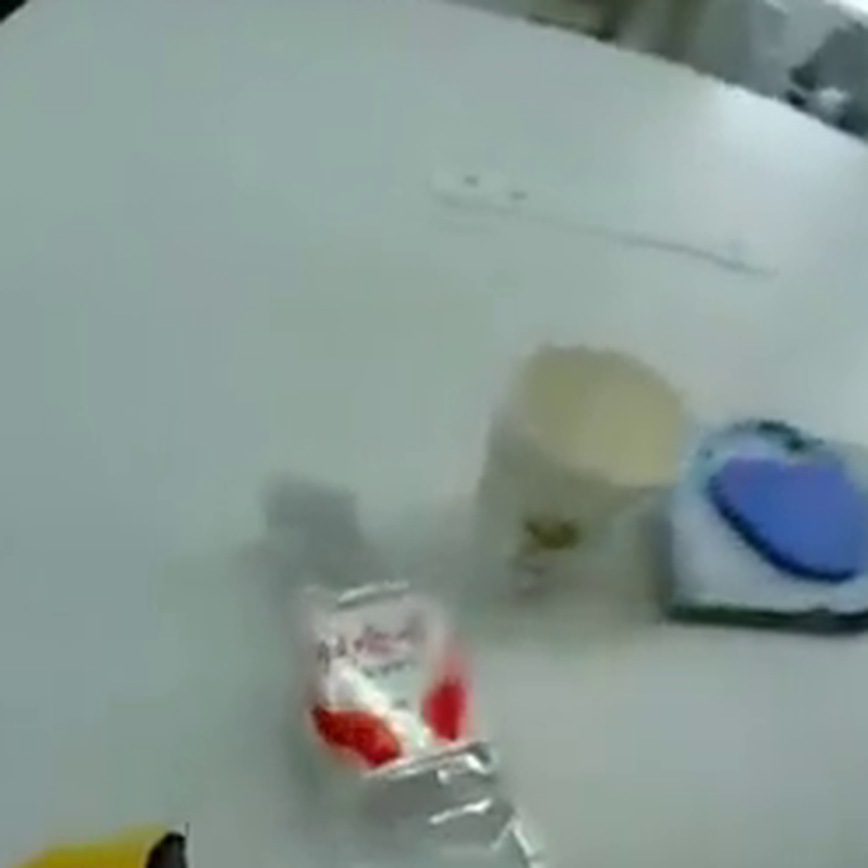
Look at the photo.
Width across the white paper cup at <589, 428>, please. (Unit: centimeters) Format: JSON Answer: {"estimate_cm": 5.5}
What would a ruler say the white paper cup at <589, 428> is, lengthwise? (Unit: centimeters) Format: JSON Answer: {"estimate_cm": 9.1}
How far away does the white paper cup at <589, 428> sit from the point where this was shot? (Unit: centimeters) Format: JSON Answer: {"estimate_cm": 25.0}
